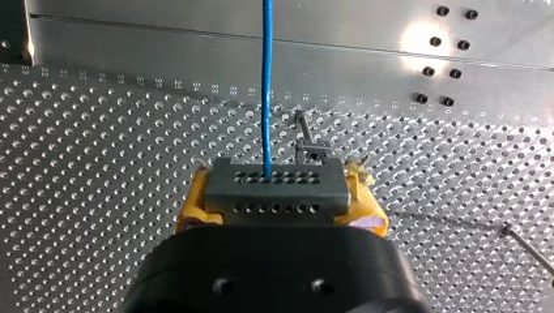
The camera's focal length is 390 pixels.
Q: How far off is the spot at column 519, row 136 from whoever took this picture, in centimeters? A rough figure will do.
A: The camera is 45 cm from the spot at column 519, row 136.
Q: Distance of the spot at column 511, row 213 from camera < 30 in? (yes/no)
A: yes
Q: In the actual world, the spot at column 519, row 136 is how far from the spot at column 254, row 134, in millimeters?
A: Around 305 mm, point to point.
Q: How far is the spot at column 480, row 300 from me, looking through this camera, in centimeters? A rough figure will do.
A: Depth: 54 cm.
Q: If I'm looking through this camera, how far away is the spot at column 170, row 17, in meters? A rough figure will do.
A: That's 0.40 m.
